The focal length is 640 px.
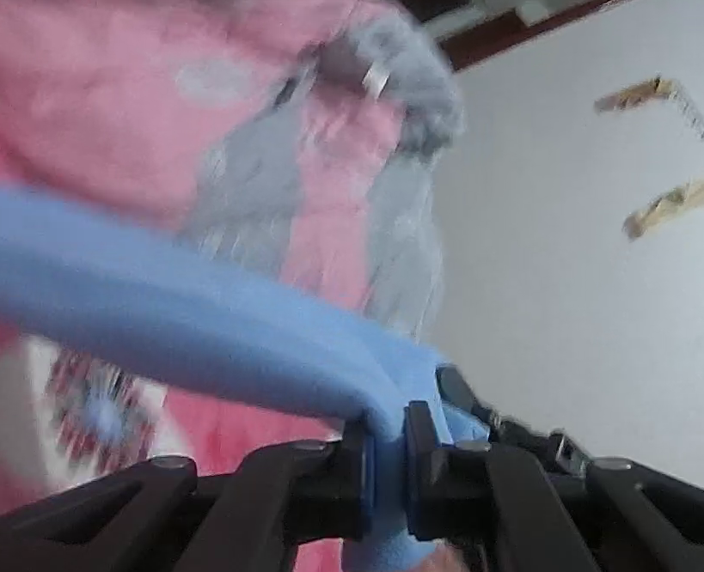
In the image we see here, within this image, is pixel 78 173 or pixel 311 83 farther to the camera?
pixel 311 83

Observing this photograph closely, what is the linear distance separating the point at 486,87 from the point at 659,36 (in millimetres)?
701

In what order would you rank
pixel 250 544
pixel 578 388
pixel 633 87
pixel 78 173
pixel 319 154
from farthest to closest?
pixel 633 87 → pixel 578 388 → pixel 319 154 → pixel 78 173 → pixel 250 544

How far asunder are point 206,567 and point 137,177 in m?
0.519

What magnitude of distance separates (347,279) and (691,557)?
2.464 feet

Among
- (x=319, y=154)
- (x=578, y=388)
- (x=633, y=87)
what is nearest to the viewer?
(x=319, y=154)

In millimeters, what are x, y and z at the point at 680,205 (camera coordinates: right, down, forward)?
(1027, -248, 1816)

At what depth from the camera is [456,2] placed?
2945mm

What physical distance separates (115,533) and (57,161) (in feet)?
1.616

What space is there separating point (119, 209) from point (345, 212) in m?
0.313

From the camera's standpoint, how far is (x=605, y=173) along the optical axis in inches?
76.86

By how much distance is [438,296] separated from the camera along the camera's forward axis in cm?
101.0

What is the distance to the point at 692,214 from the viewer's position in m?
1.791

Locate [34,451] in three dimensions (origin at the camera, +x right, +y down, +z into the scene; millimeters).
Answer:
(-215, 112, 387)

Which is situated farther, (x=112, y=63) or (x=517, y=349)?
(x=517, y=349)

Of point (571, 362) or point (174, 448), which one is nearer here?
point (174, 448)

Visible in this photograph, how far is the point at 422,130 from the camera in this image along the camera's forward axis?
95.3cm

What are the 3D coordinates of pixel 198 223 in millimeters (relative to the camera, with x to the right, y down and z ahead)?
(-147, -59, 601)

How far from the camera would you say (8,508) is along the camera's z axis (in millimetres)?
338

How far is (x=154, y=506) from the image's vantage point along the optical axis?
0.271ft

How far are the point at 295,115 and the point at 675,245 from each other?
1.464m

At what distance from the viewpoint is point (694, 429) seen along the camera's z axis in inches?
62.36

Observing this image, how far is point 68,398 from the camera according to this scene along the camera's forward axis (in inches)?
17.71
